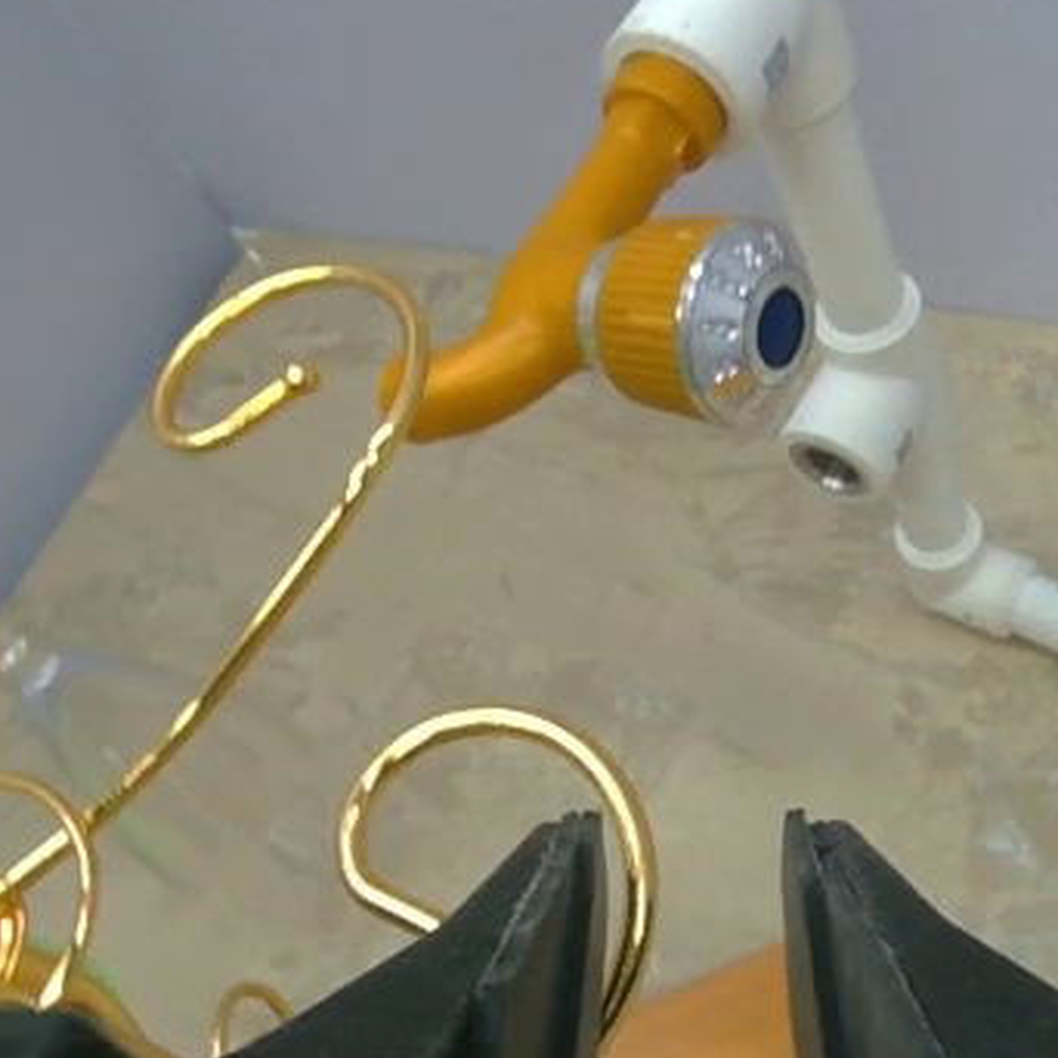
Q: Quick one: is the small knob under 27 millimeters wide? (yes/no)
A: No
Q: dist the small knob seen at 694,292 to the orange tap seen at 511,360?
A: Around 49 millimeters
